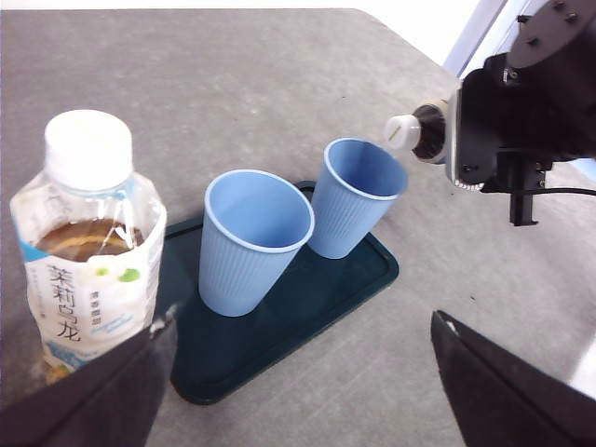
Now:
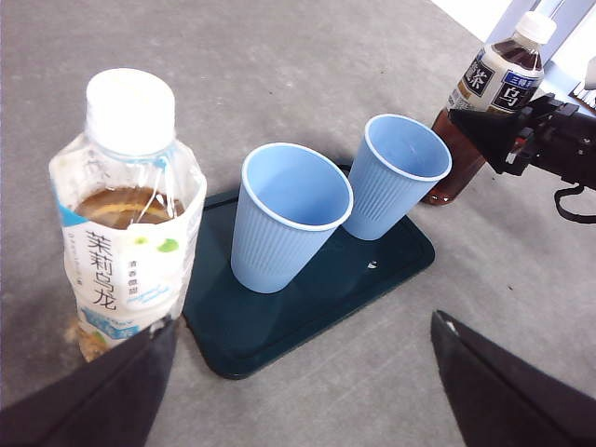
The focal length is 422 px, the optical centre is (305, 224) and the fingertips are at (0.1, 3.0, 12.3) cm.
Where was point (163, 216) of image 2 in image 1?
[125, 246]
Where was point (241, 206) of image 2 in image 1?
[205, 232]
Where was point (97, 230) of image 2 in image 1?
[58, 264]
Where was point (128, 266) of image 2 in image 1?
[90, 297]
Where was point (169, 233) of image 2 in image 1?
[129, 263]
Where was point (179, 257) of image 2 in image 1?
[141, 286]
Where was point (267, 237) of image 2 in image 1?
[232, 261]
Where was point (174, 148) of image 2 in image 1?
[132, 181]
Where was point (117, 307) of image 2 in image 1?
[82, 338]
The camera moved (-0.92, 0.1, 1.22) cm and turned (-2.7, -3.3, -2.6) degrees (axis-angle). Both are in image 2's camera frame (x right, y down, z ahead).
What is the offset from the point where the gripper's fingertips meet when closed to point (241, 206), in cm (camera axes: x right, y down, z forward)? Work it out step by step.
Match in image 1: (205, 232)
Lens distortion: small
With the camera's turn undone = (205, 232) rotated by (2.7, 3.3, 2.6) degrees = (231, 208)
Parallax in x = 231 - 241 = -10 px
Pixels from centre = 231 - 305 = -74 px
Depth = (focal length * move right - pixels from centre * move ahead) / parallax = (422 * (-0.92) - (-74) * 1.22) / (-10) = (-388.24 - (-90.28)) / (-10) = -297.96 / (-10) = 29.8 cm
Right of the camera = (x - centre x) * depth / focal length = (241 - 305) * 29.8 / 422 = -4.5 cm
Down from the camera = (y - centre y) * depth / focal length = (206 - 224) * 29.8 / 422 = -1.3 cm
From the fingertips = (right, down, depth) - fingertips = (-4.5, -1.3, 29.8) - (0.1, 3.0, 12.3) = (-4.6, -4.3, 17.5) cm
Is that point where the fingertips would close? no
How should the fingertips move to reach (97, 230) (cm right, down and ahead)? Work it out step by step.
Match in image 1: (58, 264)
Lens distortion: small
With the camera's turn undone = (58, 264) rotated by (2.7, 3.3, 2.6) degrees = (89, 233)
Parallax in x = 89 - 97 = -8 px, too small to triangulate
Depth by eye ~ 16.8 cm
Right of the camera = (x - centre x) * depth / focal length = (97 - 305) * 16.8 / 422 = -8.3 cm
Down from the camera = (y - centre y) * depth / focal length = (230 - 224) * 16.8 / 422 = 0.2 cm
From the fingertips = (right, down, depth) - fingertips = (-8.3, 0.2, 16.8) - (0.1, 3.0, 12.3) = (-8.4, -2.8, 4.5) cm
Is that point where the fingertips would close? no
